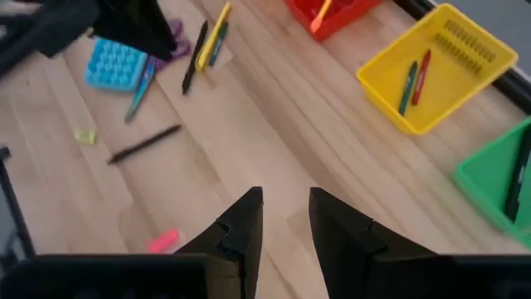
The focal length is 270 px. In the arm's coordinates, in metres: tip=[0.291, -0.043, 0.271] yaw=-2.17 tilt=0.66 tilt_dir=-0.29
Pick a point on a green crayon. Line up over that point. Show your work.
Green crayon: pixel (408, 87)
Going straight down, the gripper lands at: (316, 217)
Gap right in the image: about 0.138 m
Gap up in the image: about 0.179 m
Image right, in the arm's axes = (cos(yaw), sin(yaw)) = (cos(-2.17), sin(-2.17)) = (-0.564, -0.826)
Image up, in the arm's axes = (-sin(yaw), cos(yaw)) = (0.826, -0.564)
Move = gap right * image right + gap up * image up = 0.138 * (-0.564, -0.826) + 0.179 * (0.826, -0.564) = (0.070, -0.215) m
Target = tip + move = (0.291, -0.043) + (0.070, -0.215) = (0.361, -0.258) m
Length of the move = sqrt(0.070^2 + (-0.215)^2) = 0.226 m
Lined up before the move (within 0.02 m)? 0.226 >= 0.02, so no
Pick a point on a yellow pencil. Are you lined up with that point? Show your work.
Yellow pencil: pixel (214, 35)
Going straight down, the gripper lands at: (316, 217)
Gap right in the image: about -0.162 m
Gap up in the image: about 0.308 m
Image right, in the arm's axes = (cos(yaw), sin(yaw)) = (cos(-2.17), sin(-2.17)) = (-0.564, -0.826)
Image up, in the arm's axes = (-sin(yaw), cos(yaw)) = (0.826, -0.564)
Move = gap right * image right + gap up * image up = -0.162 * (-0.564, -0.826) + 0.308 * (0.826, -0.564) = (0.346, -0.040) m
Target = tip + move = (0.291, -0.043) + (0.346, -0.040) = (0.637, -0.083) m
Length of the move = sqrt(0.346^2 + (-0.040)^2) = 0.348 m
Lined up (within 0.02 m)? 0.348 >= 0.02, so no
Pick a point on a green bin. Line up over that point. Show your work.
Green bin: pixel (502, 179)
Going straight down, the gripper lands at: (316, 217)
Gap right in the image: about 0.233 m
Gap up in the image: about 0.045 m
Image right, in the arm's axes = (cos(yaw), sin(yaw)) = (cos(-2.17), sin(-2.17)) = (-0.564, -0.826)
Image up, in the arm's axes = (-sin(yaw), cos(yaw)) = (0.826, -0.564)
Move = gap right * image right + gap up * image up = 0.233 * (-0.564, -0.826) + 0.045 * (0.826, -0.564) = (-0.094, -0.218) m
Target = tip + move = (0.291, -0.043) + (-0.094, -0.218) = (0.197, -0.261) m
Length of the move = sqrt((-0.094)^2 + (-0.218)^2) = 0.237 m
Lined up before the move (within 0.02 m)? 0.237 >= 0.02, so no
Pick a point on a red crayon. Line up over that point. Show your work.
Red crayon: pixel (423, 67)
Going straight down, the gripper lands at: (316, 217)
Gap right in the image: about 0.162 m
Gap up in the image: about 0.208 m
Image right, in the arm's axes = (cos(yaw), sin(yaw)) = (cos(-2.17), sin(-2.17)) = (-0.564, -0.826)
Image up, in the arm's axes = (-sin(yaw), cos(yaw)) = (0.826, -0.564)
Move = gap right * image right + gap up * image up = 0.162 * (-0.564, -0.826) + 0.208 * (0.826, -0.564) = (0.080, -0.251) m
Target = tip + move = (0.291, -0.043) + (0.080, -0.251) = (0.371, -0.294) m
Length of the move = sqrt(0.080^2 + (-0.251)^2) = 0.263 m
Lined up before the move (within 0.02 m)? 0.263 >= 0.02, so no
